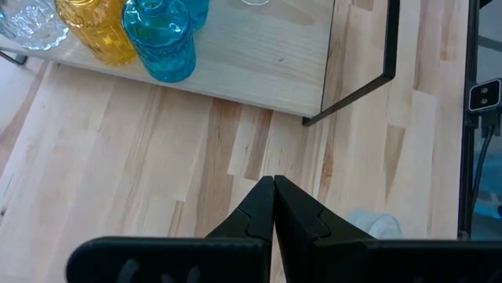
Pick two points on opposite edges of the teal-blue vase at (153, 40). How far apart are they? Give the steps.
Actual size ≈ 5.7 cm
Edges: (133, 43), (192, 35)
Size in pixels = √((192 − 133)² + (43 − 35)²) = 60 px
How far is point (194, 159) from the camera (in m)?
0.345
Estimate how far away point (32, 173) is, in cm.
31.2
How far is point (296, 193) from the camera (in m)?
0.085
